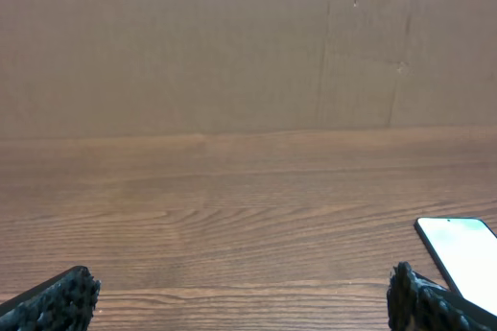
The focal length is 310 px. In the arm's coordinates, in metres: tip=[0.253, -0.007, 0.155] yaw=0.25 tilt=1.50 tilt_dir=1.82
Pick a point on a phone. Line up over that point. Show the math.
Phone: at (485, 264)
Where the gripper would land: below the image
Gap right in the image ≈ 0.235 m
Gap up in the image ≈ 0.153 m
Image right, in the arm's axes = (cos(yaw), sin(yaw)) = (cos(0.25), sin(0.25)) = (0.969, 0.247)
Image up, in the arm's axes = (-sin(yaw), cos(yaw)) = (-0.247, 0.969)
Move = gap right · image right + gap up · image up = 0.235 · (0.969, 0.247) + 0.153 · (-0.247, 0.969) = (0.190, 0.206) m
New position = tip + move = (0.253, -0.007) + (0.190, 0.206) = (0.443, 0.199) m
Distance to move = √(0.190² + 0.206²) = 0.280 m
Lined up already (within 0.02 m)? 0.280 ≥ 0.02, so no
